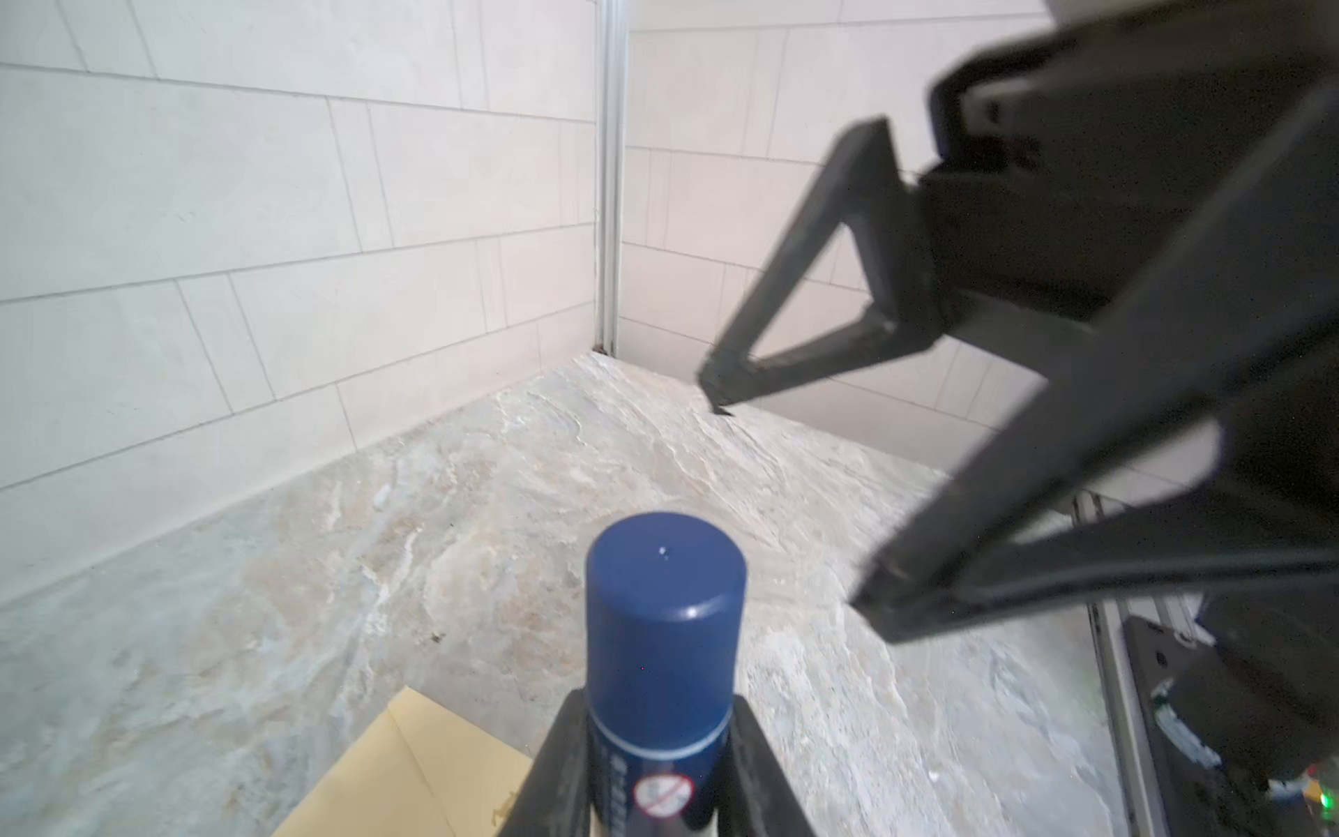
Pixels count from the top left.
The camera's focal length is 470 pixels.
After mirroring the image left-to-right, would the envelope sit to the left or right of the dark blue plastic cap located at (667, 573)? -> Right.
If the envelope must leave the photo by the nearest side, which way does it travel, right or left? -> Left.
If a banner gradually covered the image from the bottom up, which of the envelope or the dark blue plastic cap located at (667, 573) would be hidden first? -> The envelope.
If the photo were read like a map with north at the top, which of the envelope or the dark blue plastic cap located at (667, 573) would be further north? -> The dark blue plastic cap.
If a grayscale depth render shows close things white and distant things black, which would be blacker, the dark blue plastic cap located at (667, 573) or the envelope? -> The envelope.
